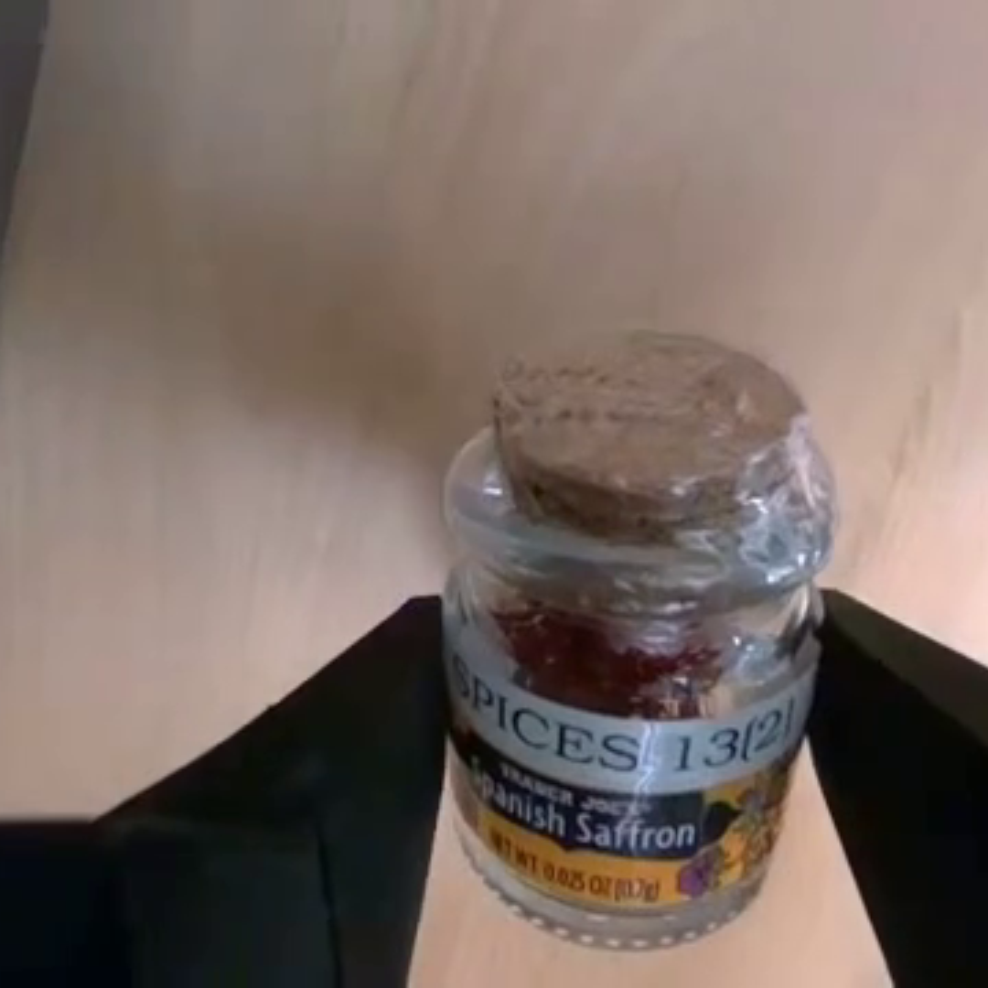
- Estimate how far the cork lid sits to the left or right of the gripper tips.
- Right by 2 mm.
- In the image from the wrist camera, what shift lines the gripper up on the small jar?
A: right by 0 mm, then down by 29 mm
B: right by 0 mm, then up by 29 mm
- B
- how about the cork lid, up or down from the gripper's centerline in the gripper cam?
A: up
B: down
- A
